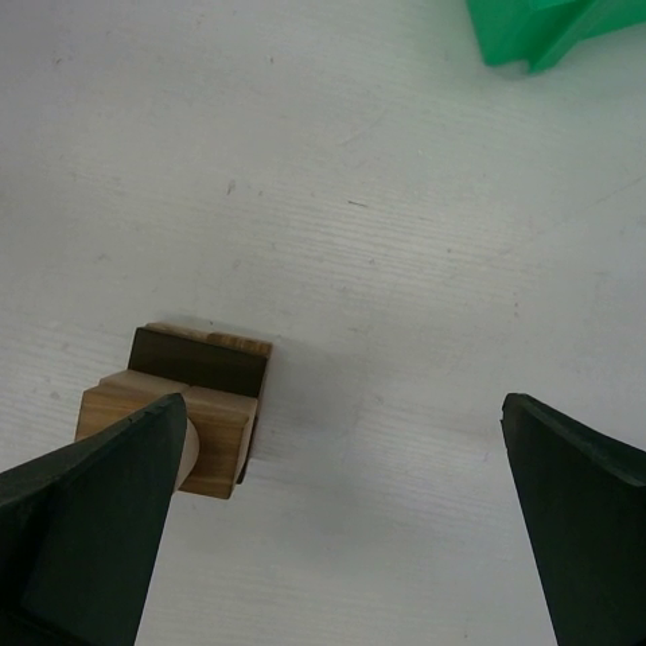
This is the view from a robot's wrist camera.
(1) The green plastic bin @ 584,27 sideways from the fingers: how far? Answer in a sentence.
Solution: Compared with the fingertips, the green plastic bin @ 584,27 sits off to the side by 0.102 metres right.
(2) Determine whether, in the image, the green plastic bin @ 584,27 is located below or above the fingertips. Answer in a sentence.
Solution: In the image, the green plastic bin @ 584,27 is above the fingertips.
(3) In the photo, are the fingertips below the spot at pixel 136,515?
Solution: No.
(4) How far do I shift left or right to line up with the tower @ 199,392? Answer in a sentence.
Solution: The lateral offset of the tower @ 199,392 from the gripper fingertips is 0.062 metres left.
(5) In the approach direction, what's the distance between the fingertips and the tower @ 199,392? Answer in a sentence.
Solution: In the gripper's forward direction, the gap from the tips to the tower @ 199,392 measures 0.039 metres.
